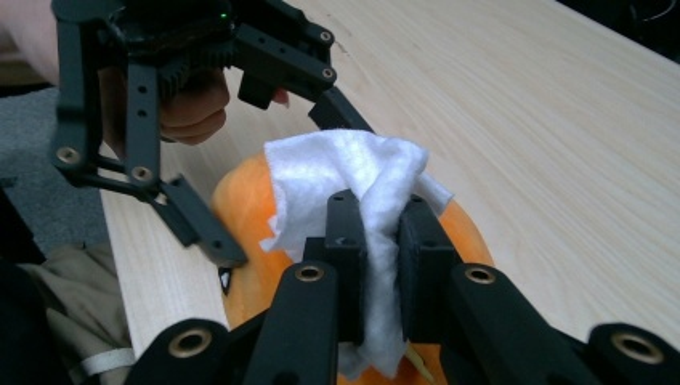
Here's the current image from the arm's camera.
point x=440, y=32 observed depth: 42.1 centimeters
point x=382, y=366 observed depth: 8.1 centimeters
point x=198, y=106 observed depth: 17.9 centimeters
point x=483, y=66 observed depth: 38.1 centimeters
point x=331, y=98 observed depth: 16.6 centimeters
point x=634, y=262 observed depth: 24.3 centimeters
